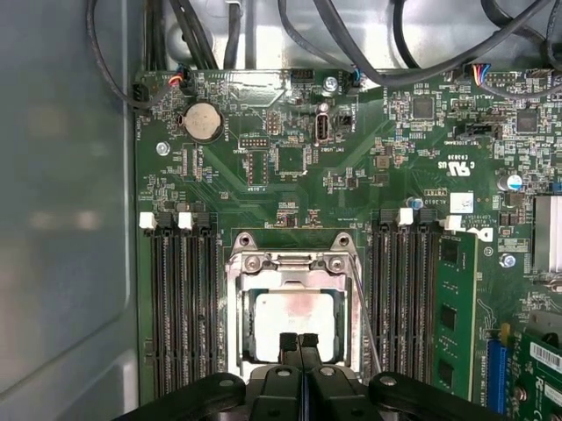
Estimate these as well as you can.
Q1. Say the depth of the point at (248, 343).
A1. 198mm

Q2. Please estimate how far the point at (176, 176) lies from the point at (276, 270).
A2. 77mm

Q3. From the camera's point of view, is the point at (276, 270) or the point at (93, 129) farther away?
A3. The point at (276, 270)

